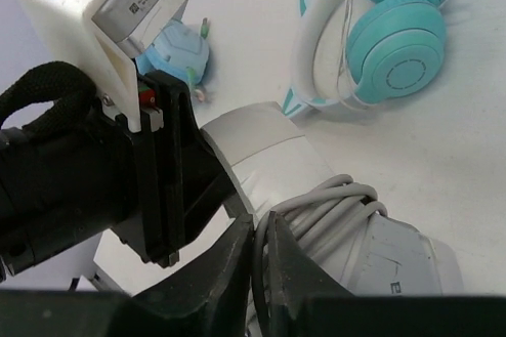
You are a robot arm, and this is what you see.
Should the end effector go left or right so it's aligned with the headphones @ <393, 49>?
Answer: right
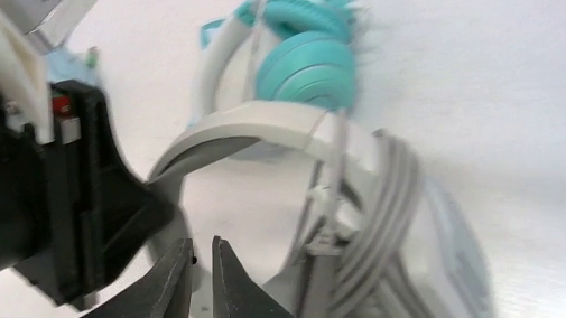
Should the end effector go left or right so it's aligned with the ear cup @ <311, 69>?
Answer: right
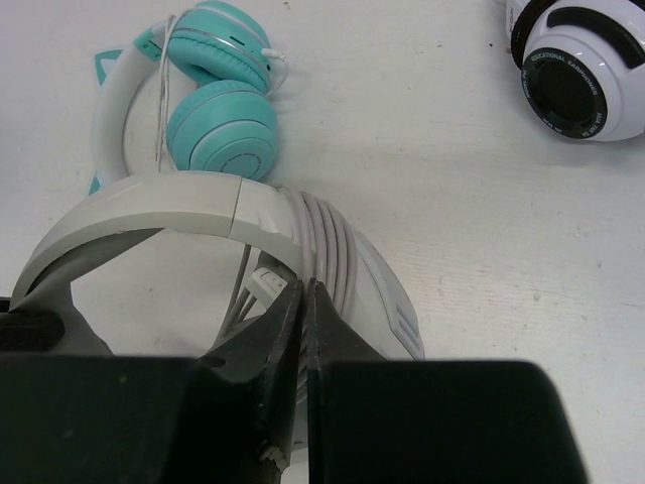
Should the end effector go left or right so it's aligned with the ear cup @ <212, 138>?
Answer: left
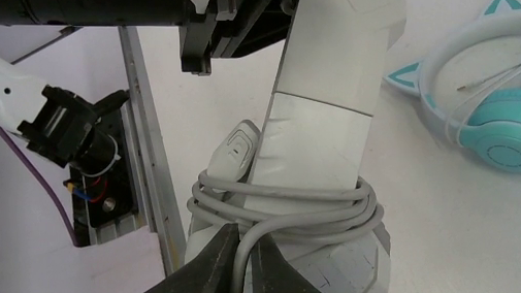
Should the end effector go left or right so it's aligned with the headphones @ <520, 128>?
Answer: right
